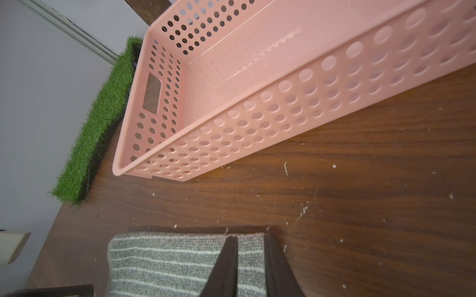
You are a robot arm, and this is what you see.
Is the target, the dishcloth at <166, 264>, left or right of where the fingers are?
The dishcloth at <166, 264>? left.

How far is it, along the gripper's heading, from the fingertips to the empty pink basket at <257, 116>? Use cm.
I'd say 7.4 centimeters.

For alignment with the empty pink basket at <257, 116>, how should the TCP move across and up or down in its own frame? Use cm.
Aligning the claw with the empty pink basket at <257, 116> in the end effector's frame takes 1.2 centimeters to the right and 4.8 centimeters up.

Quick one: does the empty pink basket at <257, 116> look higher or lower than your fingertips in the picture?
The empty pink basket at <257, 116> is higher in the picture.

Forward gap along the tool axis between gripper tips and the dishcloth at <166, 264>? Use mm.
56 millimeters from the fingertips.

